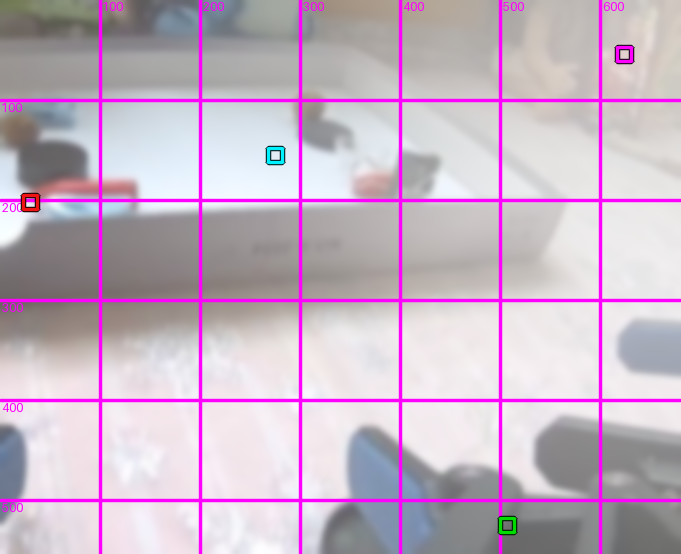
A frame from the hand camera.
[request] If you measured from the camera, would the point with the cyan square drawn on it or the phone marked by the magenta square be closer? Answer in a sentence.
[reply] That's the point with the cyan square drawn on it.
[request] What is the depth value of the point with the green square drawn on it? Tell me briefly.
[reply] Depth: 9.1cm.
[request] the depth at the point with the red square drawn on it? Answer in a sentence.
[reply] The camera is 25.7cm from the point with the red square drawn on it.
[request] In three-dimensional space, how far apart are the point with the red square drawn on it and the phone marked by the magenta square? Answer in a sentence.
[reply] It comes to 53.2cm.
